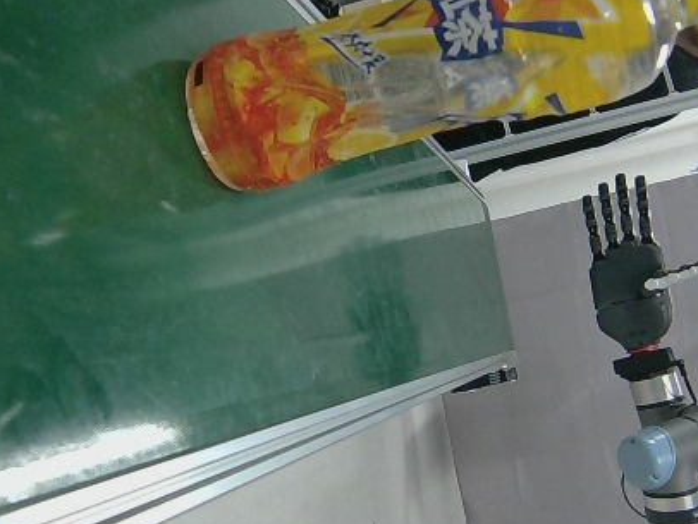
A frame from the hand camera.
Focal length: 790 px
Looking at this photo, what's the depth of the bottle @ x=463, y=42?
31.2 cm
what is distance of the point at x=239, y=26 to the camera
39.9 cm
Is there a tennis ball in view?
No
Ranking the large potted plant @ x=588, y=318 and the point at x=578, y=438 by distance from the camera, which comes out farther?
Not in the image
